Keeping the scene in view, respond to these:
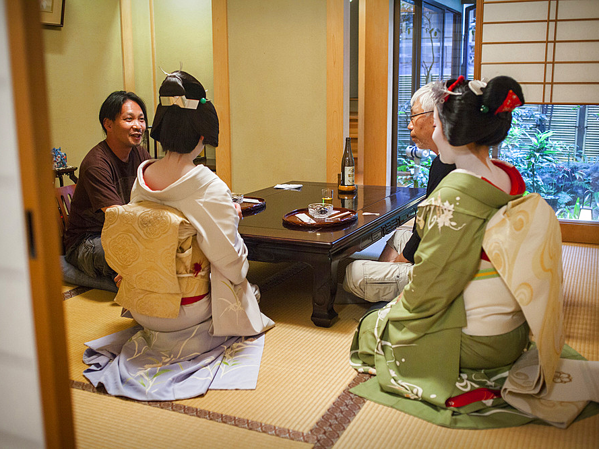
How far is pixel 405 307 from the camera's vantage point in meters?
2.27

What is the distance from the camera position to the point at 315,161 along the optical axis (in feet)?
17.8

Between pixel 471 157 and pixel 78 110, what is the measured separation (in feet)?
14.2

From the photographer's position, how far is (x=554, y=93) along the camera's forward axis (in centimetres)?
450

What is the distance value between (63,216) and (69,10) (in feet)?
7.88

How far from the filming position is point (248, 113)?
5662 mm

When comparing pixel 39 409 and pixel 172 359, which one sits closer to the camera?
pixel 39 409

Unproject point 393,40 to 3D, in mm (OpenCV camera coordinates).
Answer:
(896, -1754, 5574)

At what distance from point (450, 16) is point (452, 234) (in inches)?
159

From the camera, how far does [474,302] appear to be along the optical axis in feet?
7.03

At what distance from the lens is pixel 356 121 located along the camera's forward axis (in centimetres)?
612

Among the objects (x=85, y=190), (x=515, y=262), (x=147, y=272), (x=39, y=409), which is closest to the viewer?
(x=39, y=409)

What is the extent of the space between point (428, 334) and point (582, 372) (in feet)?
2.23

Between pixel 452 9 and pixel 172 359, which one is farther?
pixel 452 9

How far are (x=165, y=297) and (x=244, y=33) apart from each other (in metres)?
3.68

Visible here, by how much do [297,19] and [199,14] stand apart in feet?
3.67

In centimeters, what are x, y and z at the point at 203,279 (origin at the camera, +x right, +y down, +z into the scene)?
(-42, 24, 259)

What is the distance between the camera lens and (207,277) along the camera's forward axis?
103 inches

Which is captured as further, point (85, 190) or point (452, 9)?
point (452, 9)

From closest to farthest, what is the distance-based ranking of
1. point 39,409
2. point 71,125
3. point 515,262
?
point 39,409 < point 515,262 < point 71,125

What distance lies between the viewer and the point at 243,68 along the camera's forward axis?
18.3 ft

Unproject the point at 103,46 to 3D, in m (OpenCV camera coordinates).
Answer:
(-1.90, -1.73, 5.69)

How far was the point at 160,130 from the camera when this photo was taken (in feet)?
8.36
